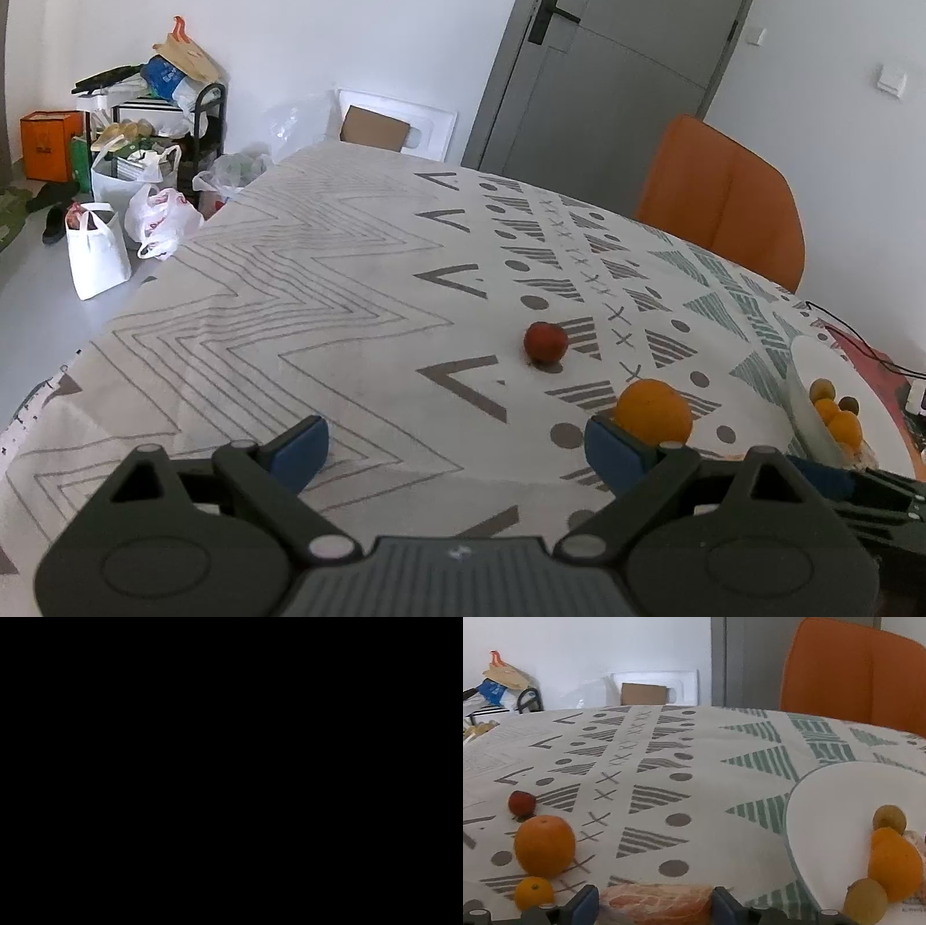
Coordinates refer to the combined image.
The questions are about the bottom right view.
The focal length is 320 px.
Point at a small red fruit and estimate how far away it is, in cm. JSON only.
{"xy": [522, 804], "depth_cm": 24.2}
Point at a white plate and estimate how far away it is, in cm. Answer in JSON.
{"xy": [839, 790], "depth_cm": 20.5}
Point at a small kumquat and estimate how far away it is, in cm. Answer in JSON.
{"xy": [534, 892], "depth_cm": 16.6}
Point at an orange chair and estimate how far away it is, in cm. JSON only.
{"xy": [869, 680], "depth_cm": 54.6}
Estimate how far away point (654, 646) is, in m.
1.433
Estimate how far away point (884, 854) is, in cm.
14.7
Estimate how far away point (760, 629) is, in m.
1.267
